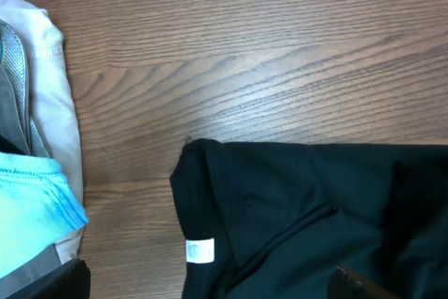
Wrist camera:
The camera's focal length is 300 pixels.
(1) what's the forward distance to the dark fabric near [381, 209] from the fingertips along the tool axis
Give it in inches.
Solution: 8.2 in
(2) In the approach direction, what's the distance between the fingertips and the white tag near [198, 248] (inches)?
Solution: 6.7 in
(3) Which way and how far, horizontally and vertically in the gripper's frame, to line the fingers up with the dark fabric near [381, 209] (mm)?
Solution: right by 189 mm, down by 115 mm
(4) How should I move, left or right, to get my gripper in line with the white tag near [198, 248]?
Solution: left
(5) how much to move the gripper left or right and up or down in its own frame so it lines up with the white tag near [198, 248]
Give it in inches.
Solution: left by 0.5 in, down by 5.3 in
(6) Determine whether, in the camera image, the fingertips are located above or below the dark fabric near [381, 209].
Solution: below
